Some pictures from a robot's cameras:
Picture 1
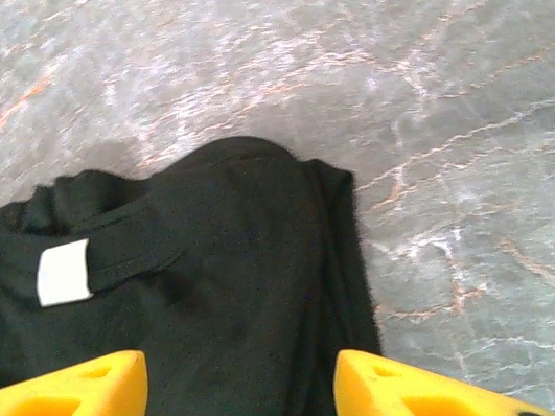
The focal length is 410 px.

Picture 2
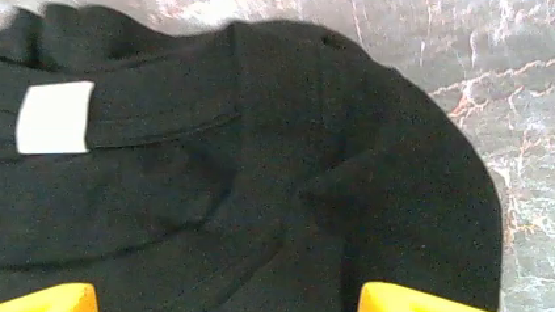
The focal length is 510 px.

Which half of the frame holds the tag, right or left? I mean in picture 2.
left
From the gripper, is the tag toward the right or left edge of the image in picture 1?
left
